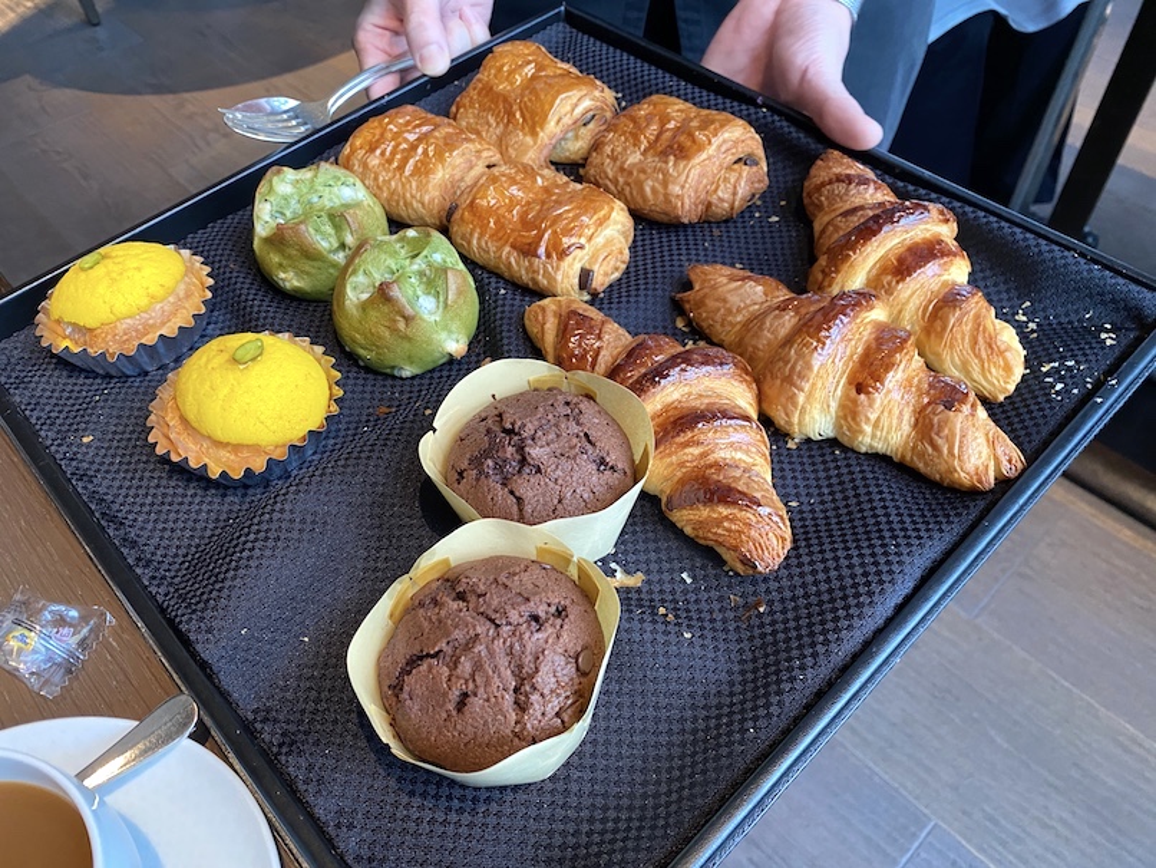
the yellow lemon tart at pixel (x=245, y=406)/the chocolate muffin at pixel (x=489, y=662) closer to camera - The chocolate muffin.
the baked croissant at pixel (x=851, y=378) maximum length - 13 centimetres.
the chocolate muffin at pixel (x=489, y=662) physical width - 7 centimetres.
